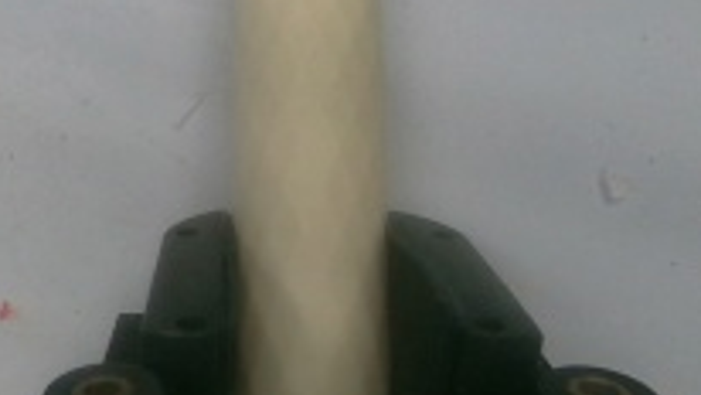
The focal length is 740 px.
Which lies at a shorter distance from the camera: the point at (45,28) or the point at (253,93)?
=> The point at (253,93)
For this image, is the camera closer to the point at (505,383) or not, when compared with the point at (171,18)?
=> Yep
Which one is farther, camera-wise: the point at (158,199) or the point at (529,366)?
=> The point at (158,199)
